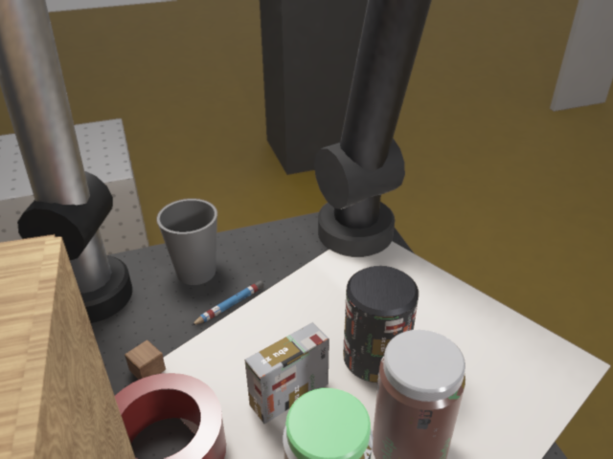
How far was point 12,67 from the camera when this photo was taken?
532 mm

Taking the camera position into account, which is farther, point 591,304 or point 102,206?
point 591,304

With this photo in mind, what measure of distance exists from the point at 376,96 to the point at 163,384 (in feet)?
1.235

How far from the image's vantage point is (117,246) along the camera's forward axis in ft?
6.076

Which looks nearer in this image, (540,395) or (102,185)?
(540,395)

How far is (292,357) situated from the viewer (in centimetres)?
57.1

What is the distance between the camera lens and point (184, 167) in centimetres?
269.6

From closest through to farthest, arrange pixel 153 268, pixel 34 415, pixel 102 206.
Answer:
pixel 34 415
pixel 102 206
pixel 153 268

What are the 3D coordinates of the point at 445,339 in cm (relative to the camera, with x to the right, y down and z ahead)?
(12.0, 9.5, 50.5)

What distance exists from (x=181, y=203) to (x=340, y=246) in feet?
0.706

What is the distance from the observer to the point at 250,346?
67.9 cm

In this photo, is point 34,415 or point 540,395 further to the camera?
point 540,395

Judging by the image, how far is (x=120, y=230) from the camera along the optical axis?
1823 millimetres

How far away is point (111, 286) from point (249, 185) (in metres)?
1.889

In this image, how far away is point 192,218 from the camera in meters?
0.766

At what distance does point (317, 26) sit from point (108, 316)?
1820 mm

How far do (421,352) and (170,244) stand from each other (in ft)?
1.168

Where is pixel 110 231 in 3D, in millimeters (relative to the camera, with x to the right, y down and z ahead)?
(-595, 7, 1814)

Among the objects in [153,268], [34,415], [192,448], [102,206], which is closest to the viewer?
[34,415]

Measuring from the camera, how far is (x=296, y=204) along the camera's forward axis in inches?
97.08

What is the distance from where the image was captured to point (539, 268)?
2.136 metres

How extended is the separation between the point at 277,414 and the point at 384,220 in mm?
320

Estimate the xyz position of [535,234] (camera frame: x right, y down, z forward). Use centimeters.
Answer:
(90.1, 2.1, 229.2)
